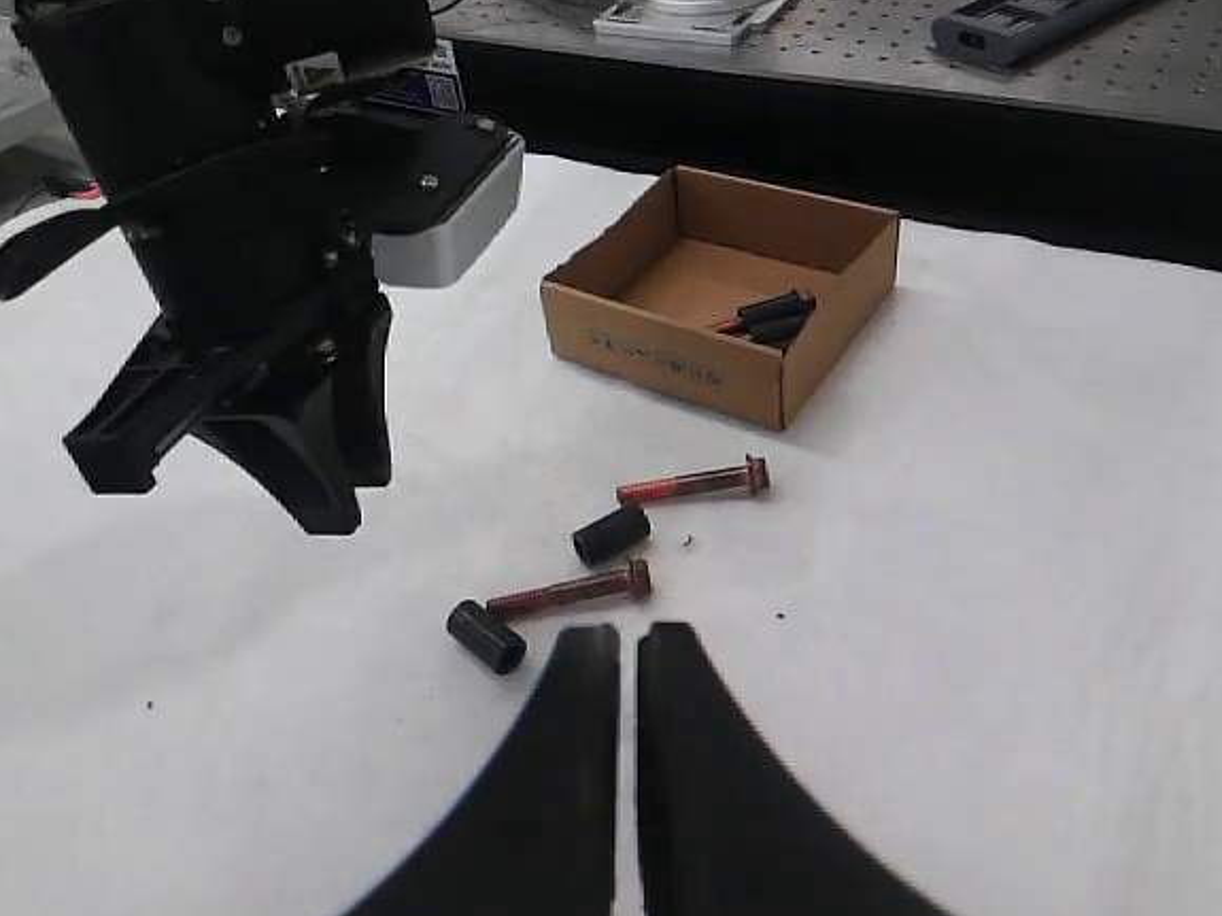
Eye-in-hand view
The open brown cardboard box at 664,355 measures 16 centimeters across.
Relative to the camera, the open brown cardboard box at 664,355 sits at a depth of 55 centimeters.
